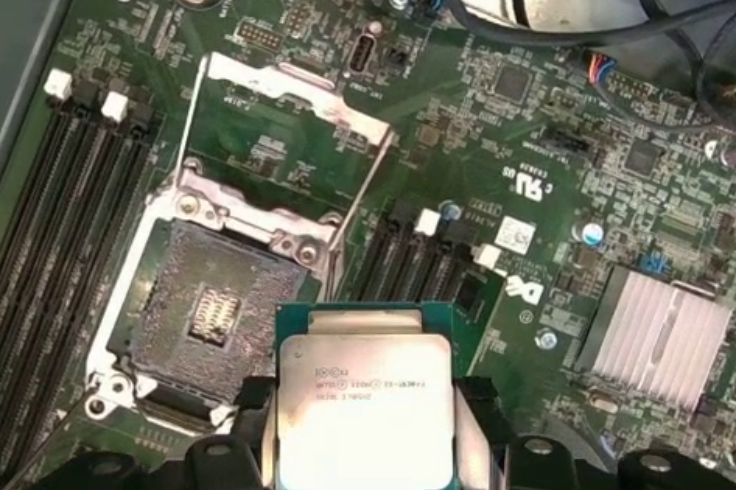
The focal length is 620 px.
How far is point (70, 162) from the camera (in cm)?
22.2
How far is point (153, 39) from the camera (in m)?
0.226
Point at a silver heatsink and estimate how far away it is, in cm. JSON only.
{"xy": [657, 333], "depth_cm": 22.6}
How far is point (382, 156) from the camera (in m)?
0.223
